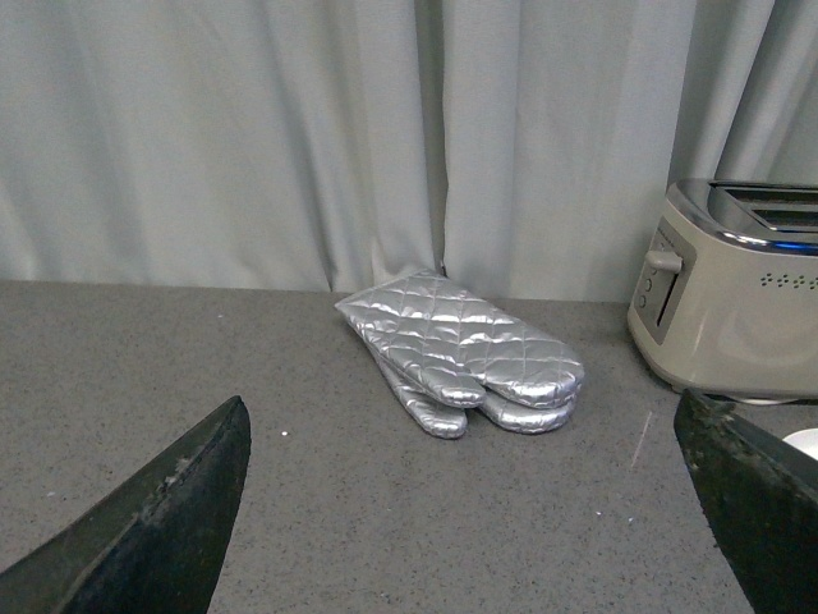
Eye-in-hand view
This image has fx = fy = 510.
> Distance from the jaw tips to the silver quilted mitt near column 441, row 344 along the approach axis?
14.6 inches
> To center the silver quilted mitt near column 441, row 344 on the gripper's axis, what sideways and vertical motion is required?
1.0 inches right, 9.0 inches down
